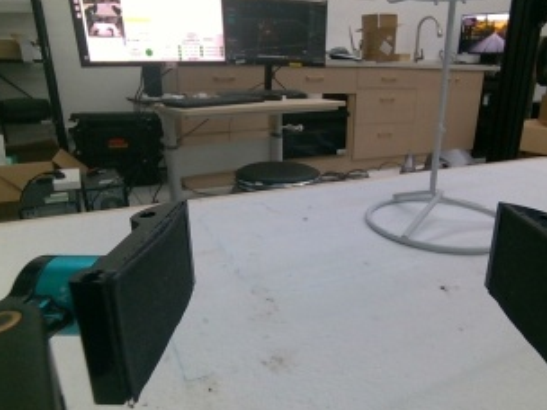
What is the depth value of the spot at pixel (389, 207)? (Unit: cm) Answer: It's 47.0cm away.
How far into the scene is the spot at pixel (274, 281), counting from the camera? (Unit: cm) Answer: That's 29.0cm.
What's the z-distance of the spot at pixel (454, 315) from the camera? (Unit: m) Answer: I'd estimate 0.242m.
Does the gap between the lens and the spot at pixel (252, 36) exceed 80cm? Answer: Yes
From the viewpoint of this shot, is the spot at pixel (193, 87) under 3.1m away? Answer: Yes
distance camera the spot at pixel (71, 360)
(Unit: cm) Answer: About 20.6cm.
